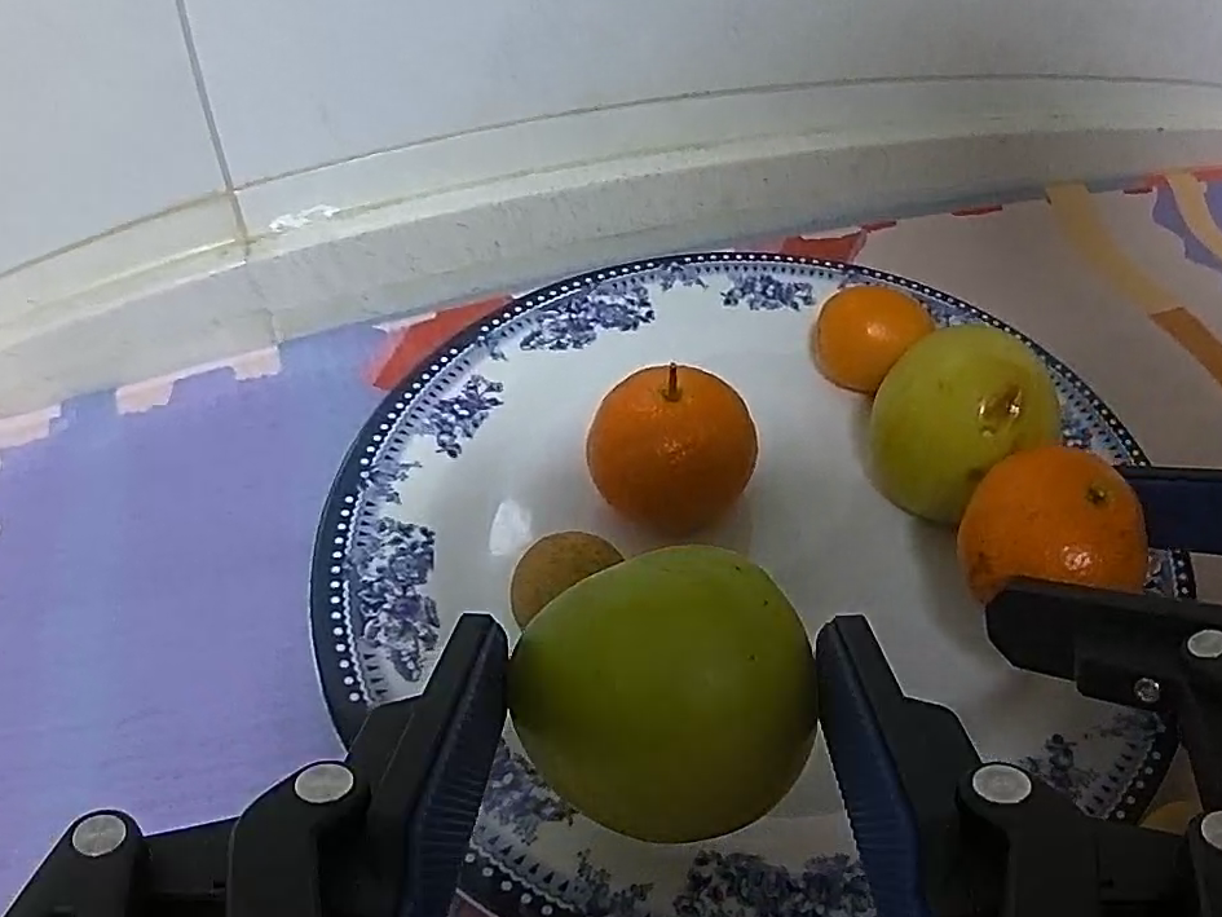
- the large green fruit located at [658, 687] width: 0.044 m.
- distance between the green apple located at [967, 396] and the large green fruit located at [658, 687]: 0.107 m.
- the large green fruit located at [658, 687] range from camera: 0.101 m.
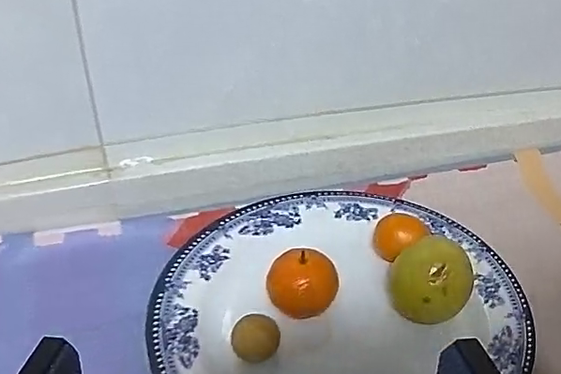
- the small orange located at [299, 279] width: 0.040 m.
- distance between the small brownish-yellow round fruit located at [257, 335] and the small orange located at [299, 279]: 0.040 m.
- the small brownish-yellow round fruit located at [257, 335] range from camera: 0.299 m.
